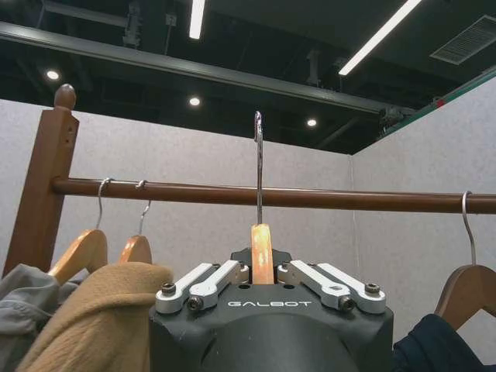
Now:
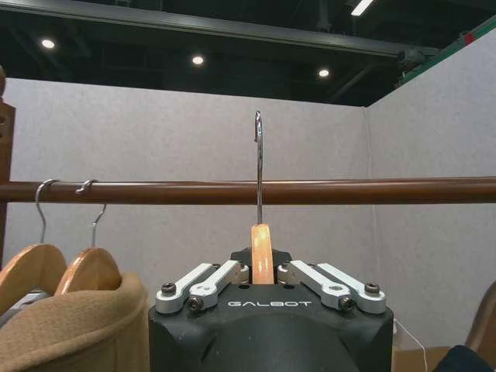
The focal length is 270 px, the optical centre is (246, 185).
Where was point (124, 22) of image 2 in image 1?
[130, 62]
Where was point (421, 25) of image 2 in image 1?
[398, 89]
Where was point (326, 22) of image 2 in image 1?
[316, 78]
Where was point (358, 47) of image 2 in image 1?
[343, 102]
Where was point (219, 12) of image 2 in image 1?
[219, 61]
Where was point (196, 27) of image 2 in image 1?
[197, 72]
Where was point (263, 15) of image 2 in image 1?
[258, 67]
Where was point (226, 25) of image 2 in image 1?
[225, 73]
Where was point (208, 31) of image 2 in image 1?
[207, 77]
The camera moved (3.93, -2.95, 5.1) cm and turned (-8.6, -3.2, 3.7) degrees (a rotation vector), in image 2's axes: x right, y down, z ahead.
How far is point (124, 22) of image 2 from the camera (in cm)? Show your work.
Match in image 1: (130, 62)
Lens distortion: small
Corrected for the turn = (130, 62) rotated by (8.6, 3.2, -3.7) degrees = (129, 21)
Shift in x = 129 − 124 = 5 px, too small to triangulate
Depth ≈ 288.4 cm
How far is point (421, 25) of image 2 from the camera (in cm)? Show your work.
Match in image 1: (398, 89)
Lens distortion: small
Corrected for the turn = (398, 89) rotated by (8.6, 3.2, -3.7) degrees = (422, 24)
Shift in x = 422 − 421 = 1 px, too small to triangulate
Depth ≈ 367.7 cm
